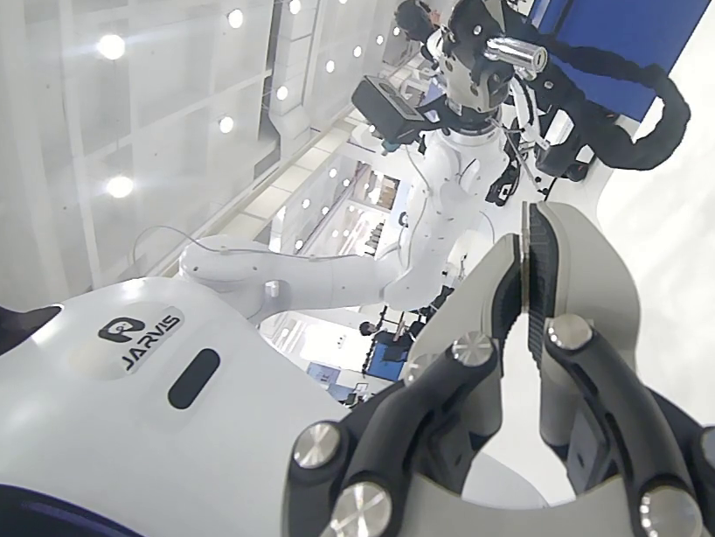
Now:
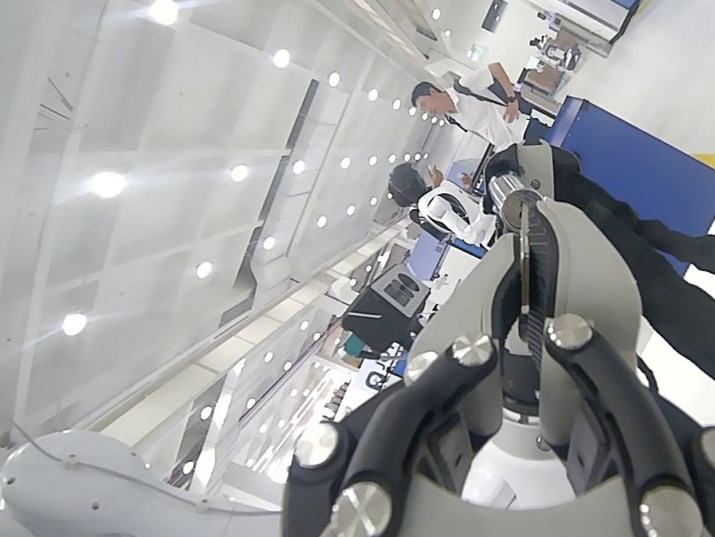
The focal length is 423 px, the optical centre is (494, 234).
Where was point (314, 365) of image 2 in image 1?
[349, 208]
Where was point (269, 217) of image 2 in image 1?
[276, 65]
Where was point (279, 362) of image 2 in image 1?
[316, 207]
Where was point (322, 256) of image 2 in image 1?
[337, 103]
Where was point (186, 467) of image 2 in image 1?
hidden
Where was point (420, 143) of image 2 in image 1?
out of view
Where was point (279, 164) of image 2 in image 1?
[274, 5]
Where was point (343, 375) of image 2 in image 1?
[378, 216]
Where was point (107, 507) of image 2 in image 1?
[252, 274]
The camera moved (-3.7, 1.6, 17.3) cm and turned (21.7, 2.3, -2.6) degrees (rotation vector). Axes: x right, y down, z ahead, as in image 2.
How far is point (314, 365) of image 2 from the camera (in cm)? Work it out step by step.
Same point in image 1: (349, 208)
Lens distortion: small
Without the rotation = (349, 208) rotated by (-21.7, -2.3, 2.6) degrees = (320, 366)
Disparity in x = 320 - 314 = 6 px, too small to triangulate
Estimated depth ~ 561.0 cm
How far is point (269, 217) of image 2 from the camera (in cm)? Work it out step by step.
Same point in image 1: (276, 65)
Lens distortion: small
Without the rotation = (276, 65) rotated by (-21.7, -2.3, 2.6) degrees = (276, 222)
Disparity in x = 276 - 269 = 7 px, too small to triangulate
Estimated depth ~ 519.6 cm
